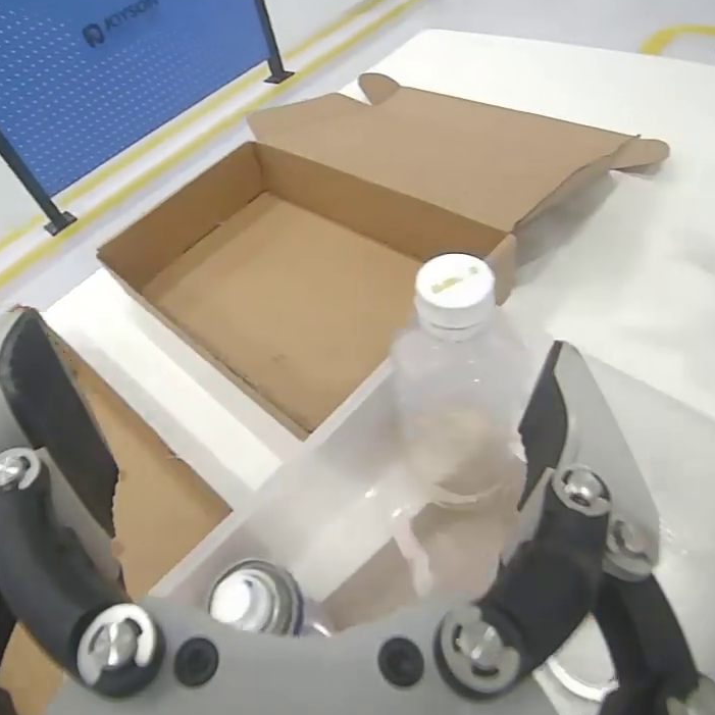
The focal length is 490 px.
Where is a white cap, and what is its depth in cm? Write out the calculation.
Position in the image: (455, 286)
Edge pixels: (454, 254), (454, 336)
Size in the image = 336 - 254 = 82 px
True size: about 3.9 cm
Distance = focal length * true size / size in the image = 490 * 3.9 / 82 = 23.3 cm
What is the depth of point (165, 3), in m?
2.227
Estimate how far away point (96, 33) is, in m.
2.093
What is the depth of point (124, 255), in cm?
51.0
